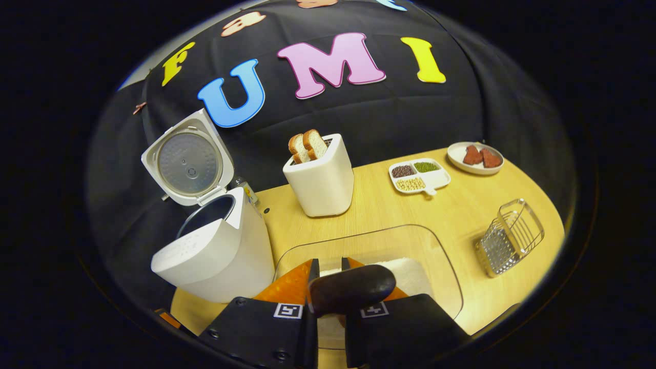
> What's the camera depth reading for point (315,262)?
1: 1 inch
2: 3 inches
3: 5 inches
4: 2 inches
3
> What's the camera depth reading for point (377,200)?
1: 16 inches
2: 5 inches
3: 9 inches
1
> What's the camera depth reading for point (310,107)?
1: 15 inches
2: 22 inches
2
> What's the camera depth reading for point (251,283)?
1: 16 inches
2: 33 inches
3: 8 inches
3
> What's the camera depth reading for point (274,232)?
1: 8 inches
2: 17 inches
2
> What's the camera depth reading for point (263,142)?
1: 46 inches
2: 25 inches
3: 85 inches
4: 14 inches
2
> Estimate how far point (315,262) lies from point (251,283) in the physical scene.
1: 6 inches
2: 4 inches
1
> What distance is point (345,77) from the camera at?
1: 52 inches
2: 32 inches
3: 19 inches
3
